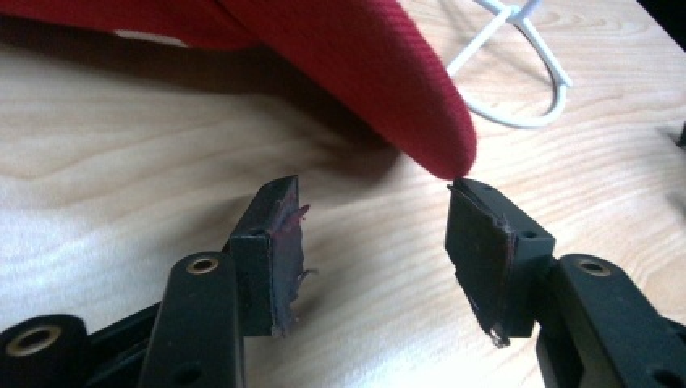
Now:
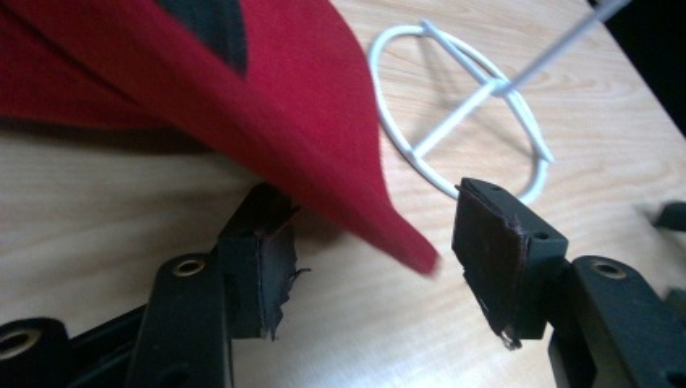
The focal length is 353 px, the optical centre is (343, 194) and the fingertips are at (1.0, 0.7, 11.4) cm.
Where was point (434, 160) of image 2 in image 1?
[459, 86]
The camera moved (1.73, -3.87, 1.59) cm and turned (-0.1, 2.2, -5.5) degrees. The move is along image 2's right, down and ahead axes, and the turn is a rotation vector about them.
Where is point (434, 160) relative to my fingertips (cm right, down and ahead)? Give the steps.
Match in image 1: (459, 86)
Lens distortion: small
Corrected for the turn = (459, 86) rotated by (0.1, -2.2, 5.5) degrees = (454, 97)
Shift in y = 97 − 160 = -63 px
Pixels from centre = 97 − 194 = -97 px
Depth = (focal length × move down − pixels from centre × move ahead) / shift = (353 × (-3.87) − (-97) × 1.59) / (-63) = (-1366.11 − (-154.23)) / (-63) = -1211.88 / (-63) = 19.2 cm
Right of the camera = (x − centre x) × depth / focal length = (434 − 343) × 19.2 / 353 = 4.9 cm
Down from the camera = (y − centre y) × depth / focal length = (160 − 194) × 19.2 / 353 = -1.8 cm
From the fingertips = (right, down, depth) − fingertips = (4.9, -1.8, 19.2) − (1.0, 0.7, 11.4) = (3.9, -2.5, 7.8) cm
If I closed now, would that point be between the fingertips? no
